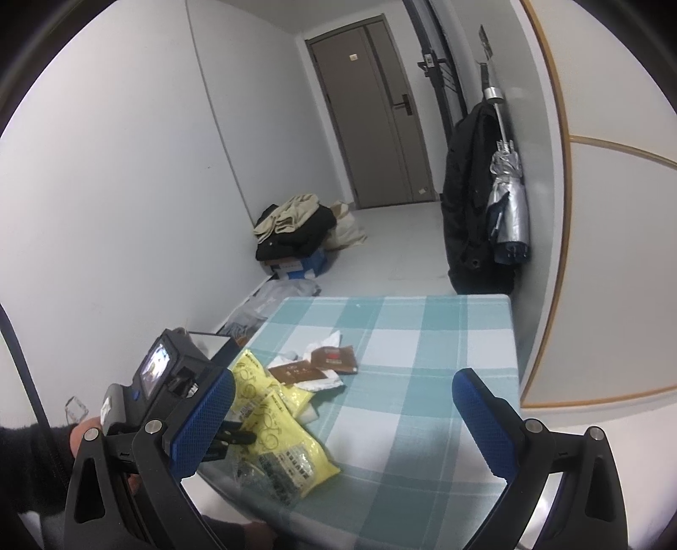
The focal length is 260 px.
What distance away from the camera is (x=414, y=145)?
6.810ft

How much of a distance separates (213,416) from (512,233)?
0.458m

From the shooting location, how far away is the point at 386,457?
0.751 feet

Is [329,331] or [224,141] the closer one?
[329,331]

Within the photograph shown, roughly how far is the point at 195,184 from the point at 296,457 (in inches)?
50.92

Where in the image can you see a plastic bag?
(275,296)

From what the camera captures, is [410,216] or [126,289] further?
[410,216]

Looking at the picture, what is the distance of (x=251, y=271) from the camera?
1446mm

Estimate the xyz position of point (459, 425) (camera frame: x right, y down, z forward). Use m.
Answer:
(0.121, 0.139, 0.231)

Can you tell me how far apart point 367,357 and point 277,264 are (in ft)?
4.332

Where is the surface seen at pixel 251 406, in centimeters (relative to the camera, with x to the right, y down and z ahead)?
(-11.0, 13.5, 27.6)

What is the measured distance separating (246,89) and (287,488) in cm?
196.3

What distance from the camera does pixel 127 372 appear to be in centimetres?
75.1

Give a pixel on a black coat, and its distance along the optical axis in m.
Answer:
[473,203], 0.439 m

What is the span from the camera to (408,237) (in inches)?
67.30

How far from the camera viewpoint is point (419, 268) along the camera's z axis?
4.421 ft

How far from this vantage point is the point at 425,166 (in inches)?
84.94

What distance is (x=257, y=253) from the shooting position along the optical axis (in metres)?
1.428

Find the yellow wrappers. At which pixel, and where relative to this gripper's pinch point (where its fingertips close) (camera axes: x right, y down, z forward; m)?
(292, 456), offset (-0.054, 0.131, 0.097)

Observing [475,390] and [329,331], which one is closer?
[475,390]
